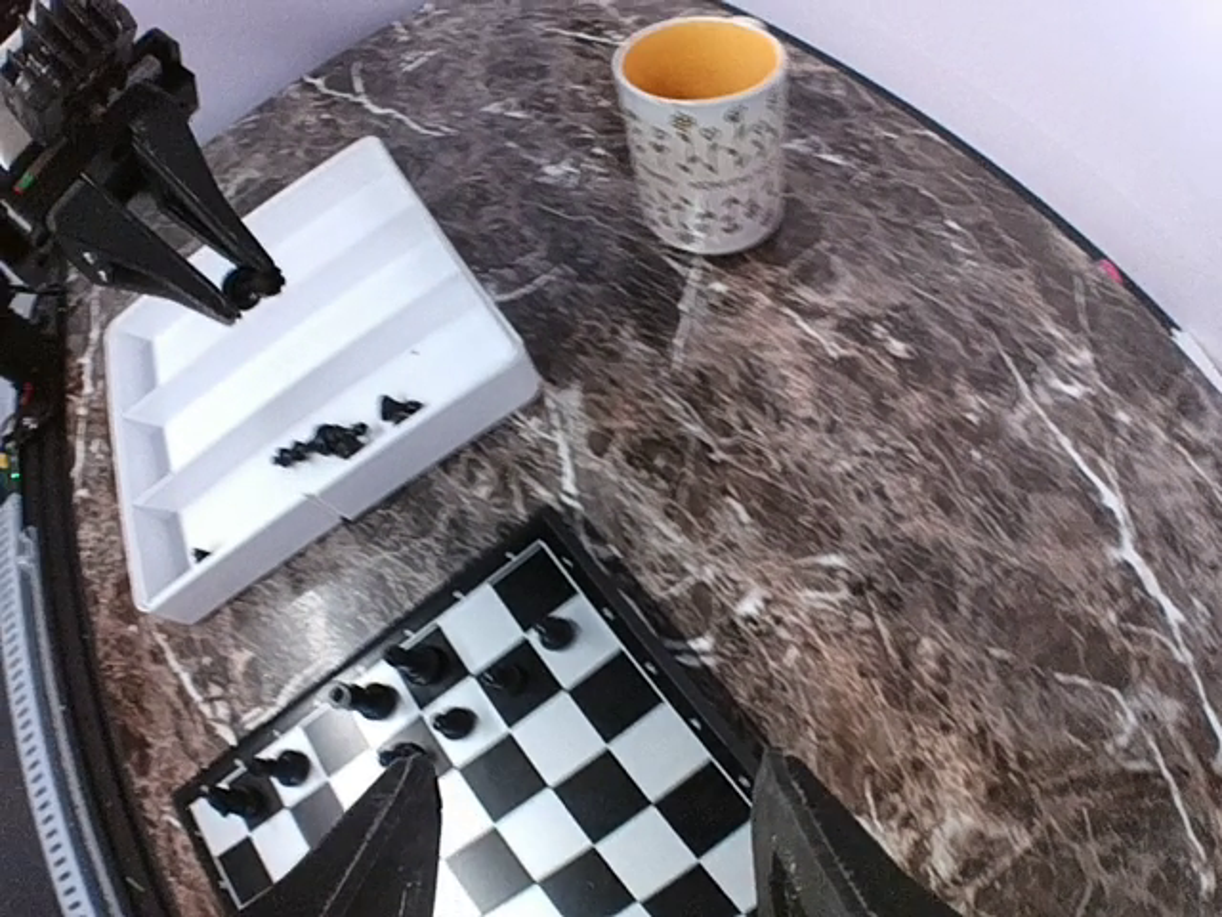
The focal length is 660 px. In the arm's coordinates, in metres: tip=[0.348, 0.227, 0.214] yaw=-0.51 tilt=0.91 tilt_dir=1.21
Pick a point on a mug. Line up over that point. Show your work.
Mug: at (701, 153)
Spot straight below the gripper: (679, 766)
Offset right in the image: about 0.033 m
Offset up in the image: about 0.273 m
Image right, in the arm's axes = (cos(yaw), sin(yaw)) = (cos(-0.51), sin(-0.51)) = (0.873, -0.488)
Image up, in the arm's axes = (-sin(yaw), cos(yaw)) = (0.488, 0.873)
Move = offset right * image right + offset up * image up = 0.033 * (0.873, -0.488) + 0.273 * (0.488, 0.873) = (0.162, 0.222) m
Goal = tip + move = (0.348, 0.227) + (0.162, 0.222) = (0.510, 0.449) m
Length of the move = sqrt(0.162^2 + 0.222^2) = 0.275 m
Lined up to begin with (within 0.02 m)? 0.275 >= 0.02, so no
